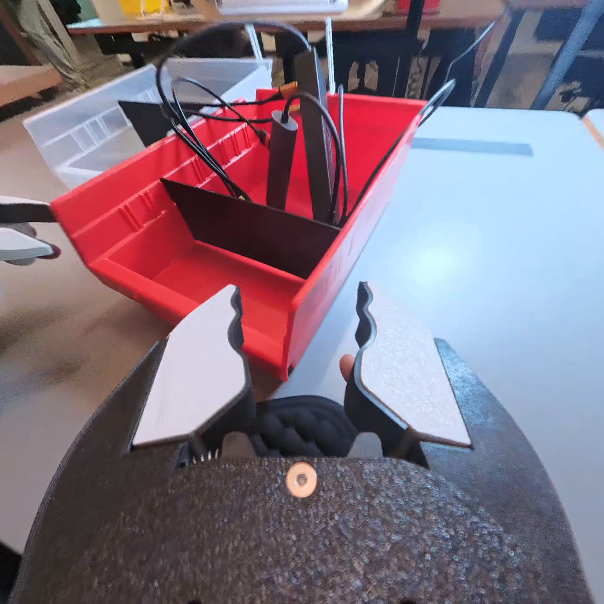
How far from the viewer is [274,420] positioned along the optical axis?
17.1 centimetres

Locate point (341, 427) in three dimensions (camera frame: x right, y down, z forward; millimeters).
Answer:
(26, 82, 165)

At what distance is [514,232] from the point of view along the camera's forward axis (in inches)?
11.33

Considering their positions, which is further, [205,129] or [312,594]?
[205,129]

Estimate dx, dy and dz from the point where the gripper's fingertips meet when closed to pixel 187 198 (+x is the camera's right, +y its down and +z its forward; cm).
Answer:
(-10.8, -8.9, 9.6)

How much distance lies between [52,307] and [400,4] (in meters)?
1.923

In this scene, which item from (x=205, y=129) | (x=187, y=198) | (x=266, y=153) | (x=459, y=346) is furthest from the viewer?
(x=266, y=153)

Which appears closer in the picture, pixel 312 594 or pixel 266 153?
pixel 312 594

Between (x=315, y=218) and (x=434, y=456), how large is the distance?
23.4 centimetres

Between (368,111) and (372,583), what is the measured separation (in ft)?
1.121

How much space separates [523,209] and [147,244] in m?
0.428

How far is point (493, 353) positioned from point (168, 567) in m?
0.245

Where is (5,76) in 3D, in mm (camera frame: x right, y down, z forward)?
(-757, -576, 648)

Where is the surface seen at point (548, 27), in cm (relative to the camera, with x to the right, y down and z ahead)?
(107.8, -120.0, 111.0)

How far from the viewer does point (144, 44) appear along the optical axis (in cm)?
161.4

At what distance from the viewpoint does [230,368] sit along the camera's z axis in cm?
7.8

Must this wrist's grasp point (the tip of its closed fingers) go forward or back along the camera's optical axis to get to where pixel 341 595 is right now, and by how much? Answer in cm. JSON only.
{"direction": "back", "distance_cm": 10.7}

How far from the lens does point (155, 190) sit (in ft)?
0.779

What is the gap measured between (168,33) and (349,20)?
1180 mm

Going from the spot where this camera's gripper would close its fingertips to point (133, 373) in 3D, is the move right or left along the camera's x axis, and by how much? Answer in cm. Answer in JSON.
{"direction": "left", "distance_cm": 5.0}

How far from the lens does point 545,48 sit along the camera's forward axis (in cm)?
290.2

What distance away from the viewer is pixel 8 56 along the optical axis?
224.3 cm

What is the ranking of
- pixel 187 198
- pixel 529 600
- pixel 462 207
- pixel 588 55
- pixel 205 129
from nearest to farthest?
pixel 529 600 < pixel 187 198 < pixel 205 129 < pixel 462 207 < pixel 588 55

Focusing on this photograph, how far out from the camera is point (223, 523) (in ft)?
0.144

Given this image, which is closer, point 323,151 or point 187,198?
point 323,151

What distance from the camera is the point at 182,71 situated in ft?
1.494

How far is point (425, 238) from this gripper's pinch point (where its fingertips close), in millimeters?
215
